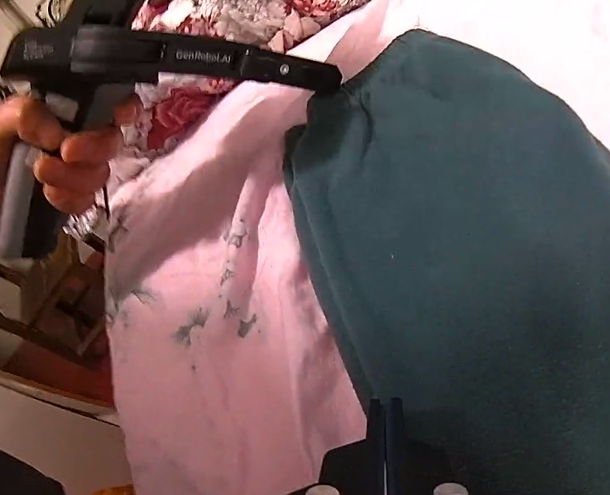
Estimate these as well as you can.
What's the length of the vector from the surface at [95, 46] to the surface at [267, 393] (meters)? About 0.171 meters
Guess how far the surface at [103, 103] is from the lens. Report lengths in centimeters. About 17.9 centimeters
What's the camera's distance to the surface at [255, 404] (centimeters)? About 18.5 centimeters
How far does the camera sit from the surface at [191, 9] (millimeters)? About 337 millimeters
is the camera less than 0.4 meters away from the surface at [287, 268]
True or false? True
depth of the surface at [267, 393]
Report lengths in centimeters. About 18.6 centimeters
